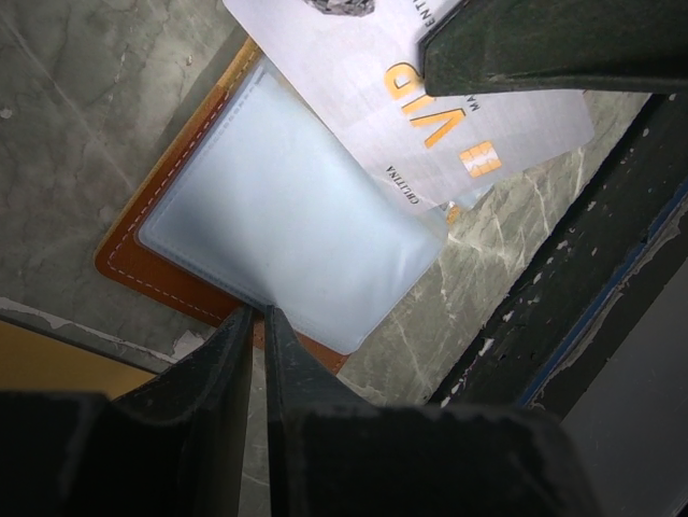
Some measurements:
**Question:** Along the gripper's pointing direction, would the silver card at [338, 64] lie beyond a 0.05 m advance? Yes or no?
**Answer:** No.

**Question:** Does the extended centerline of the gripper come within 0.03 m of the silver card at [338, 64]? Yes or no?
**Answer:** No.

